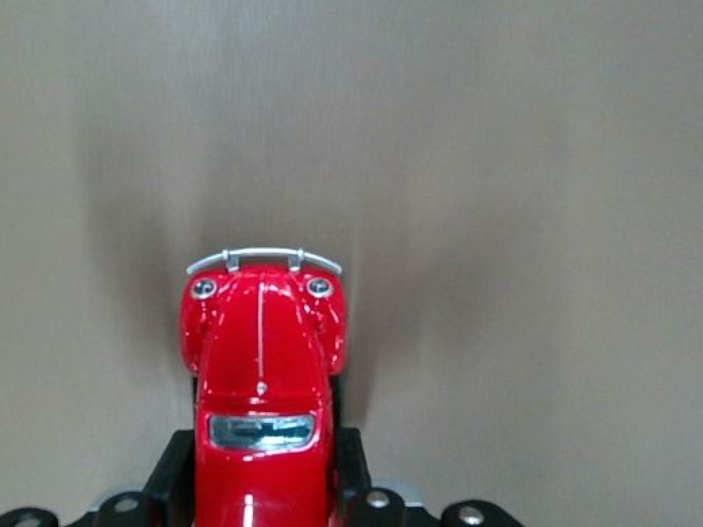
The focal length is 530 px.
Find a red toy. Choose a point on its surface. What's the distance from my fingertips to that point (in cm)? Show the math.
Where the fingertips would meet: at (267, 457), depth: about 16.4 cm
Red toy: at (264, 324), depth: about 13.0 cm
Forward = object depth - fingertip depth = 13.0 - 16.4 = -3.4 cm
Right of the fingertips: about 0.1 cm
Down from the fingertips: about -4.6 cm
Distance = sqrt(forward^2 + right^2 + down^2) = sqrt((-3.4)^2 + 0.1^2 + (-4.6)^2) = 5.7 cm
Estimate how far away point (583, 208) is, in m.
0.153
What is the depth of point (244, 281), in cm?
13.3
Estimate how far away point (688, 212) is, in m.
0.154
